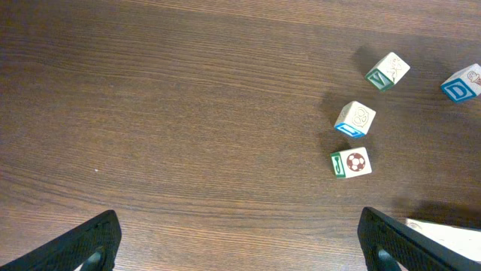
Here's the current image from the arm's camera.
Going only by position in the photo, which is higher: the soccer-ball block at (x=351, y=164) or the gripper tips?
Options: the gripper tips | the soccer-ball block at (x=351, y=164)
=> the soccer-ball block at (x=351, y=164)
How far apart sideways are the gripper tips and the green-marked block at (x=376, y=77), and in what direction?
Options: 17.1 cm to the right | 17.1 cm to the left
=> 17.1 cm to the right
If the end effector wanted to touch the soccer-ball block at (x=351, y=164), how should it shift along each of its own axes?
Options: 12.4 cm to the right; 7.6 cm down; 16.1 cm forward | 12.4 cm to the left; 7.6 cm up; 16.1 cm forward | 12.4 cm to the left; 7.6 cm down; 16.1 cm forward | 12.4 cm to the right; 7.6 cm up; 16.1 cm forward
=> 12.4 cm to the right; 7.6 cm down; 16.1 cm forward
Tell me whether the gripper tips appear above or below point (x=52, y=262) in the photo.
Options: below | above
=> above
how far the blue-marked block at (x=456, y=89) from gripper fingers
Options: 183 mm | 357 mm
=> 357 mm
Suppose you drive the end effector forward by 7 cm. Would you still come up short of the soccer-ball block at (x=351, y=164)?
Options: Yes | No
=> Yes
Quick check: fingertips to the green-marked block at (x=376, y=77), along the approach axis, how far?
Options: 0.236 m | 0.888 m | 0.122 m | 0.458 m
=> 0.236 m
